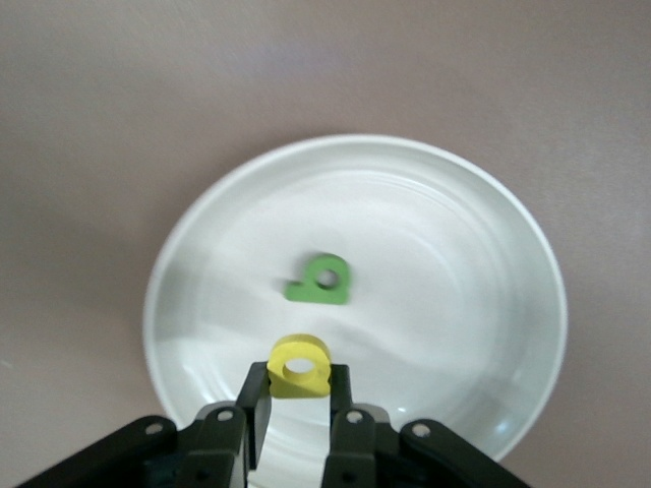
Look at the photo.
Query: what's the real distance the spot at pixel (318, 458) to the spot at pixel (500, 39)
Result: 9.2 inches
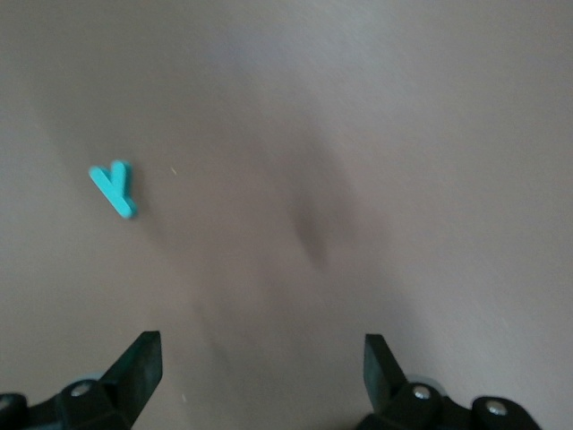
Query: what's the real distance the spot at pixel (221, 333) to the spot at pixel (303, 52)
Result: 6.9 inches
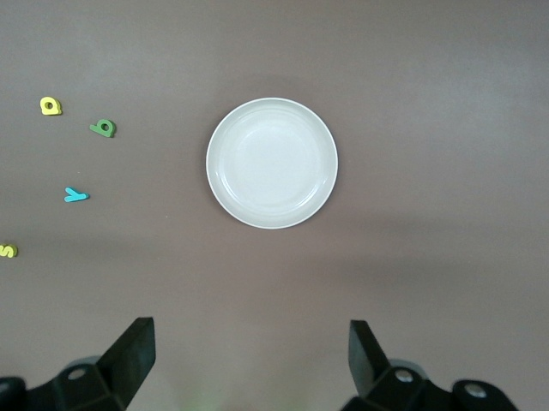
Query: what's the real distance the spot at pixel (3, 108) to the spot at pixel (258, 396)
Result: 25.4 inches
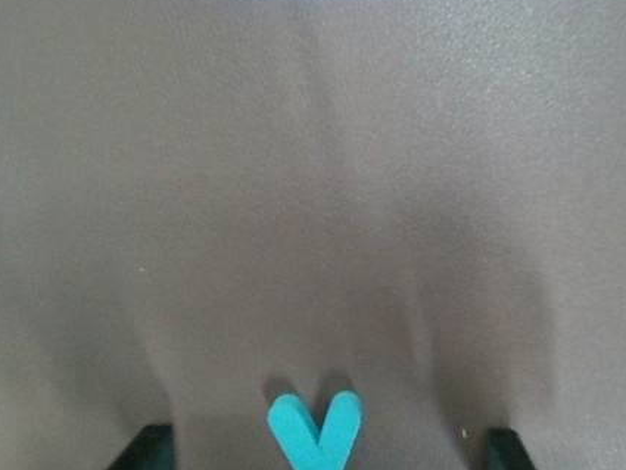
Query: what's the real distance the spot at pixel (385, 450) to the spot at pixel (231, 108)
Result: 3.8 inches
